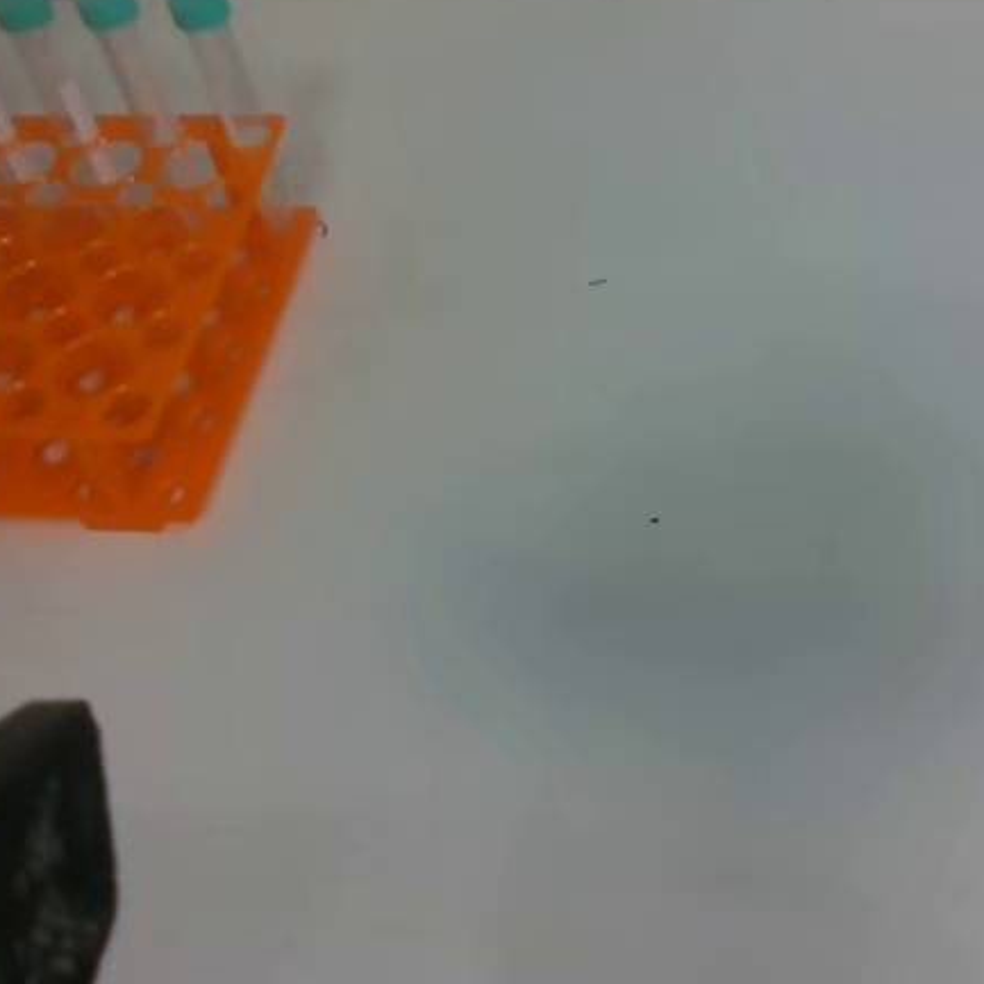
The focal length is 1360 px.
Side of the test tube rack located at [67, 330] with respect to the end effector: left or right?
left

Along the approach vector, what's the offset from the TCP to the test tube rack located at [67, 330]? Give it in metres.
0.366 m

